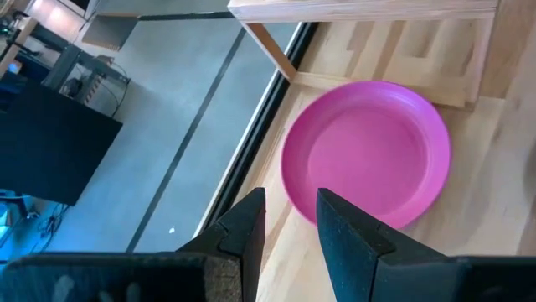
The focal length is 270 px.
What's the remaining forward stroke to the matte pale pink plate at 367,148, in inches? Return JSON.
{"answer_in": 8.8}
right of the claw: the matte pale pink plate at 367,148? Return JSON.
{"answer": true}
